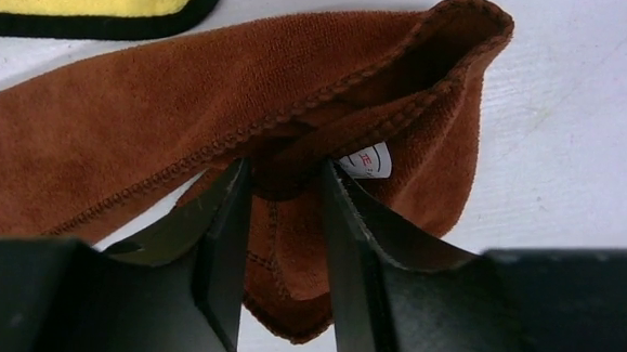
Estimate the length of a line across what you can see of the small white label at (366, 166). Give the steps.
Physical size ≈ 1.0 cm
Edges: (360, 150), (371, 178)
Size in the image = √((371 - 360)² + (178 - 150)²) = 30 px
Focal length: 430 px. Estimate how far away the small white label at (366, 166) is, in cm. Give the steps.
Distance = focal length × physical size / size in the image = 430 × 1.0 / 30 = 14.3 cm
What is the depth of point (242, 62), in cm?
14.6
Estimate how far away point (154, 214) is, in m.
0.203
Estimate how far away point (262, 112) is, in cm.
14.4
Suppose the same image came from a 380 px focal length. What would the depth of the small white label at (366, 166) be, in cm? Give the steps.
Distance = focal length × physical size / size in the image = 380 × 1.0 / 30 = 12.7 cm
